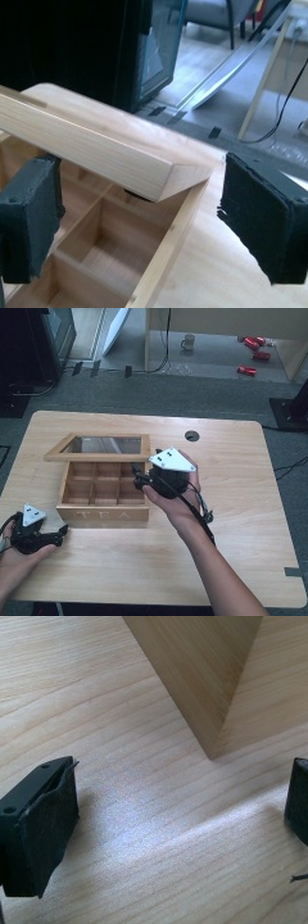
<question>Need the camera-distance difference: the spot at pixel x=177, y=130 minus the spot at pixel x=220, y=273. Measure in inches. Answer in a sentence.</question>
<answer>The front-to-back separation from the spot at pixel x=220, y=273 back to the spot at pixel x=177, y=130 is 55.3 in.</answer>
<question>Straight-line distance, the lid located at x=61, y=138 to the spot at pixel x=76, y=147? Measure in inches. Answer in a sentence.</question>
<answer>The 3D distance between the lid located at x=61, y=138 and the spot at pixel x=76, y=147 comes to 0.2 in.</answer>
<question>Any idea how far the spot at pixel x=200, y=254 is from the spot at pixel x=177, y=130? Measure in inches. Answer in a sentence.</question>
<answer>The spot at pixel x=200, y=254 and the spot at pixel x=177, y=130 sit about 55.8 in from each other.</answer>
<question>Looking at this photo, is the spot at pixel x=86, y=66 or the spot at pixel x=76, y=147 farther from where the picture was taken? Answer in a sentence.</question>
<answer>When the spot at pixel x=86, y=66 and the spot at pixel x=76, y=147 are compared by camera distance, the farther is the spot at pixel x=86, y=66.</answer>
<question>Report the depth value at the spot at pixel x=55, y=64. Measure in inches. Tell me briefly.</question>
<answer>The depth of the spot at pixel x=55, y=64 is 53.4 in.</answer>
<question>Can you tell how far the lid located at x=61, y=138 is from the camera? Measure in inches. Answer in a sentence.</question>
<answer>The estimated depth of the lid located at x=61, y=138 from the camera is 3.0 in.</answer>
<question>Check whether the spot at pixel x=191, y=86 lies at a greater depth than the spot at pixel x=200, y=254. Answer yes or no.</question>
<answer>Yes.</answer>
